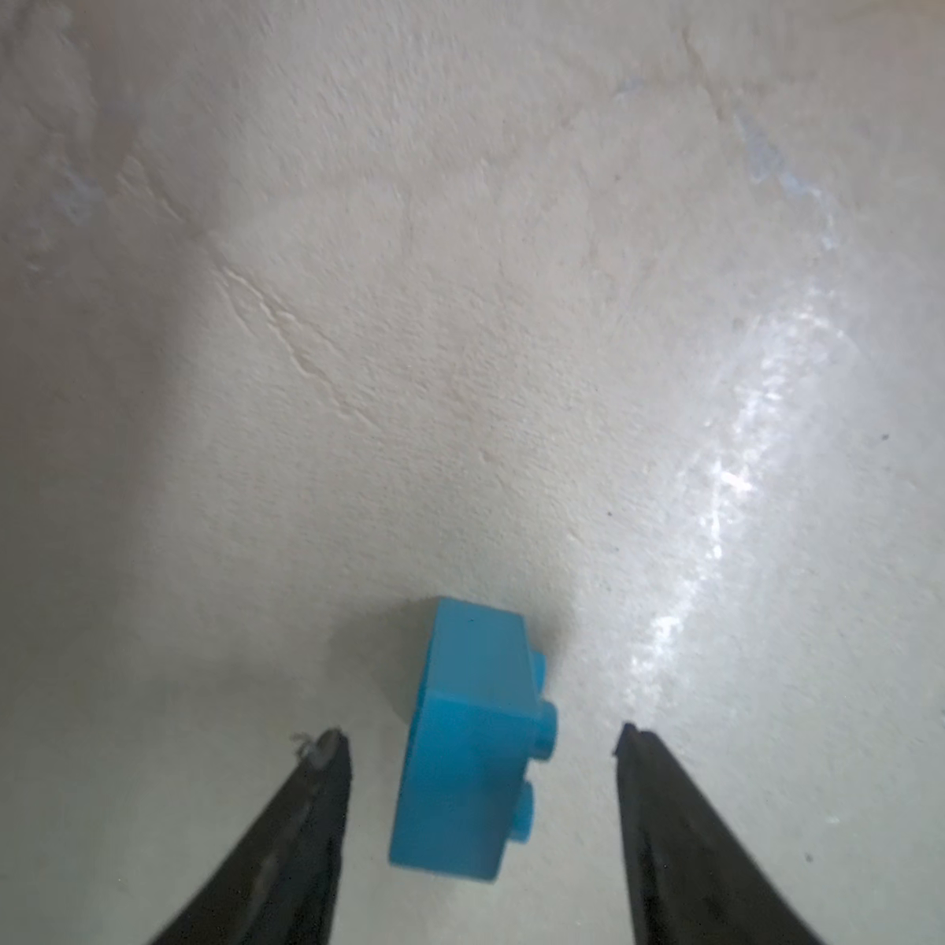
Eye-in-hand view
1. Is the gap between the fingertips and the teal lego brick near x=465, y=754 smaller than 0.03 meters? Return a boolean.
True
